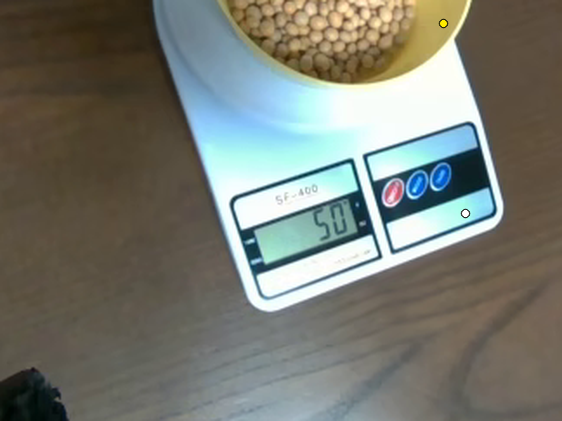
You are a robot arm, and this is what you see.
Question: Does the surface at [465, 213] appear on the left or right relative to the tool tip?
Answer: right

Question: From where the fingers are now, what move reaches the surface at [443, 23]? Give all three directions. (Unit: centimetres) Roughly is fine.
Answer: right 5, up 4, forward 20

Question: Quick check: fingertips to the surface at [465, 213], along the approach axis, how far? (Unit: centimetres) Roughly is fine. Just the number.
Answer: 21

